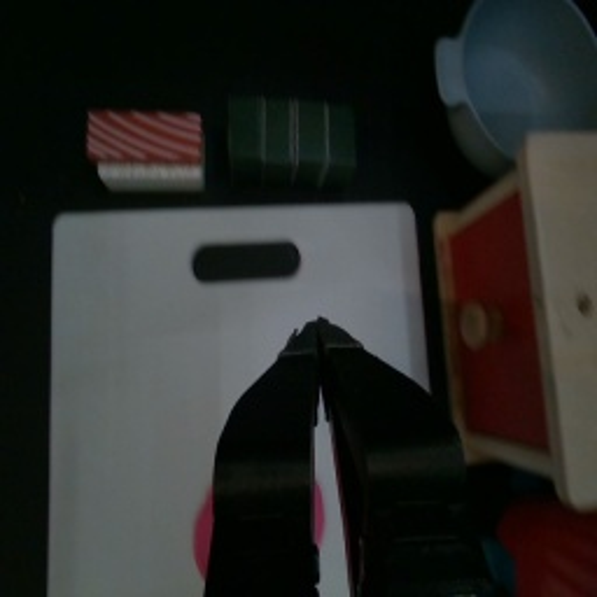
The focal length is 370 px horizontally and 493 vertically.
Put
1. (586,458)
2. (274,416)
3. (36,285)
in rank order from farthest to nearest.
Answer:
1. (36,285)
2. (586,458)
3. (274,416)

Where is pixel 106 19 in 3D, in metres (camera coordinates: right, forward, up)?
(-0.144, 0.271, 0.157)

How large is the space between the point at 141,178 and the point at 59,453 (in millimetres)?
147

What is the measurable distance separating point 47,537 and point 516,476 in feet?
1.097

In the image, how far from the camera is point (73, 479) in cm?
23.8

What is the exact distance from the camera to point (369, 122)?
29.8 centimetres

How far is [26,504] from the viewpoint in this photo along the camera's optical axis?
23.2 cm

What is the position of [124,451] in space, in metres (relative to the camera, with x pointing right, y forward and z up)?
(-0.117, 0.244, -0.077)

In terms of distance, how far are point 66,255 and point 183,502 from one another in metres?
0.150

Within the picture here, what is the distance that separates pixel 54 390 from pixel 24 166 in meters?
0.118

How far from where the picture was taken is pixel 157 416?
0.250 metres

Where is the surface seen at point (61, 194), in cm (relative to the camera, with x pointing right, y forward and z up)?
(-16.5, 25.3, 5.5)

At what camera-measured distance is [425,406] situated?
8.2 centimetres

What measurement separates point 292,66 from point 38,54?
18.5 centimetres

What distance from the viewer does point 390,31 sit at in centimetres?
31.0

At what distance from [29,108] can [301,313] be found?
0.728ft

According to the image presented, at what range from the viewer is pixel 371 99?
30.0 centimetres

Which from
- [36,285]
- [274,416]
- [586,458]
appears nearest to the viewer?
[274,416]

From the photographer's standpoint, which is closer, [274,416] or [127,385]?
[274,416]

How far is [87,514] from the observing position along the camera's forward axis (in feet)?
0.778

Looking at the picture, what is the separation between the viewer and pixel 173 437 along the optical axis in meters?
0.250

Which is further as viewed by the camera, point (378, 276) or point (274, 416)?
point (378, 276)

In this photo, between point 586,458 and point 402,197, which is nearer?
point 586,458
